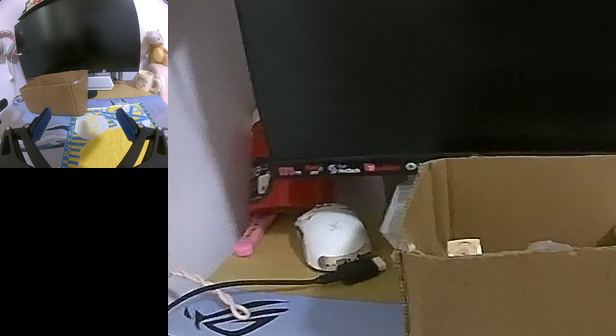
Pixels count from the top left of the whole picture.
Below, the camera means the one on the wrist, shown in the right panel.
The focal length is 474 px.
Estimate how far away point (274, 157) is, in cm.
39.7
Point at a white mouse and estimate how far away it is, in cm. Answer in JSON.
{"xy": [331, 238], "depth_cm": 42.8}
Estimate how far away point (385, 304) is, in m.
0.364
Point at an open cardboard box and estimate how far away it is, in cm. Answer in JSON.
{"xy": [601, 323], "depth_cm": 20.0}
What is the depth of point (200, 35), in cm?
47.3
